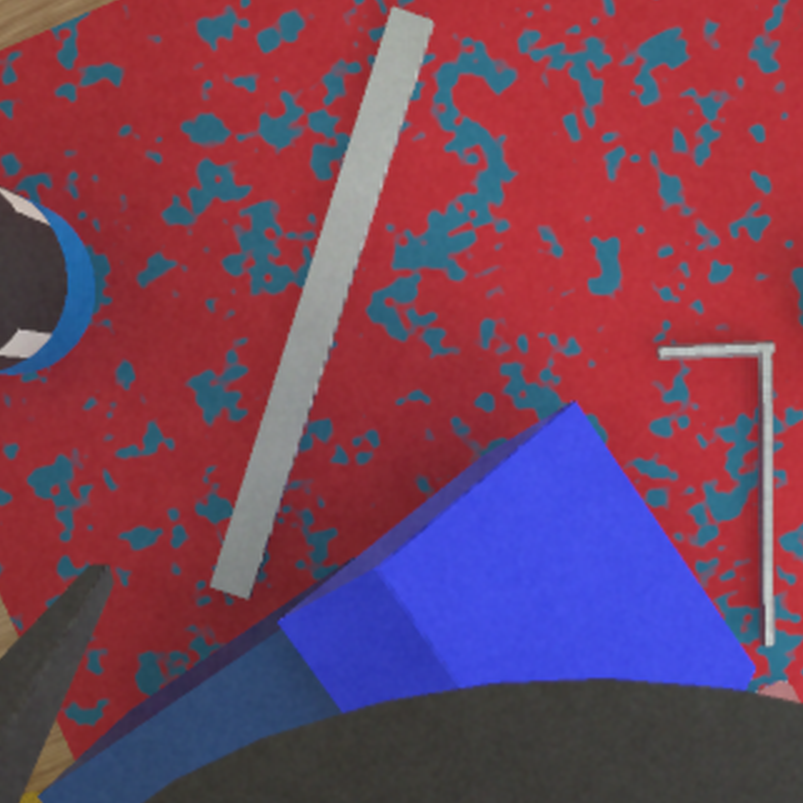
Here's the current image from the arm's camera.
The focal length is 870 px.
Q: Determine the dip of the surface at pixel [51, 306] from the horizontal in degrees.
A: 90 degrees
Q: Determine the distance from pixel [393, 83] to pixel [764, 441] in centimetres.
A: 12.1 centimeters
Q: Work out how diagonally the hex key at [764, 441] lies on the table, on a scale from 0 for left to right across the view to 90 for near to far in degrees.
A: 88 degrees
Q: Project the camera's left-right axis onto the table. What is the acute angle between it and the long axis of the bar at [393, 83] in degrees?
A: 72 degrees
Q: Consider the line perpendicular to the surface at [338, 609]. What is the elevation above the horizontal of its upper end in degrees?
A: 50 degrees
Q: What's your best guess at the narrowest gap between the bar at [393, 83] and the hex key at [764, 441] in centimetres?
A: 7.4 centimeters
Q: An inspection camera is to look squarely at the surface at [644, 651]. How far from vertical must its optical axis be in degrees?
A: 50 degrees
